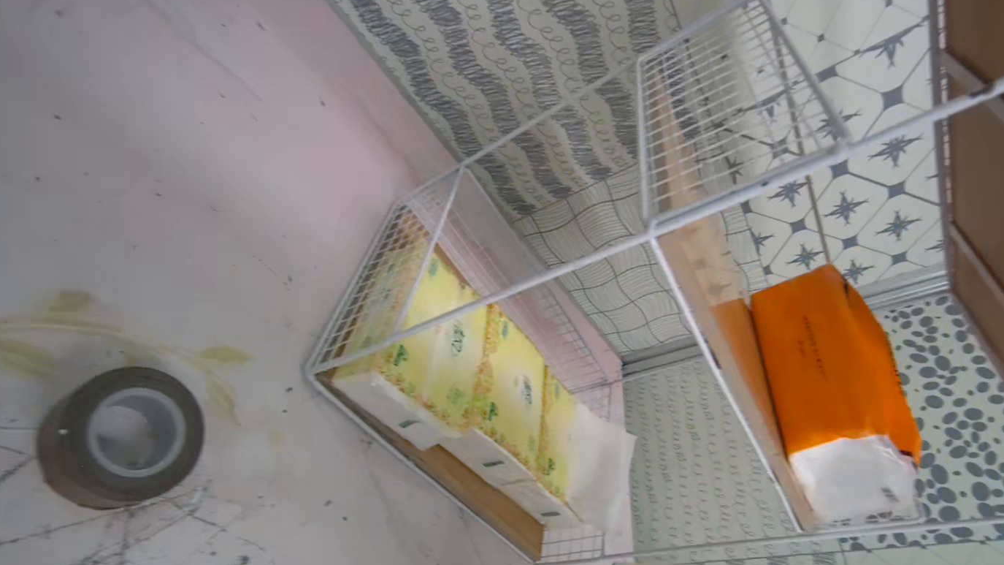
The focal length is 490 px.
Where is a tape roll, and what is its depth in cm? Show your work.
Position in the image: (120, 441)
Endpoints: (99, 375), (141, 500)
Apparent span = sqrt((141 - 99)^2 + (500 - 375)^2) = 132 px
Actual span ≈ 5.5 cm
Depth = focal length * actual span / apparent span = 490 * 5.5 / 132 = 20.4 cm
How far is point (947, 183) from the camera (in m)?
0.367
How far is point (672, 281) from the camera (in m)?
0.226
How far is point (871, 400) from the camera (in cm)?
31.6
